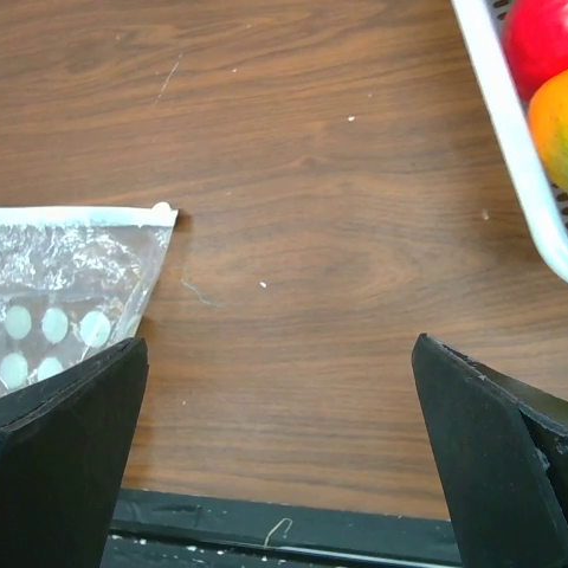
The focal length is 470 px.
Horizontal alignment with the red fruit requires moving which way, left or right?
right

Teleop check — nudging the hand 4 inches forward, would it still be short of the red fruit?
yes

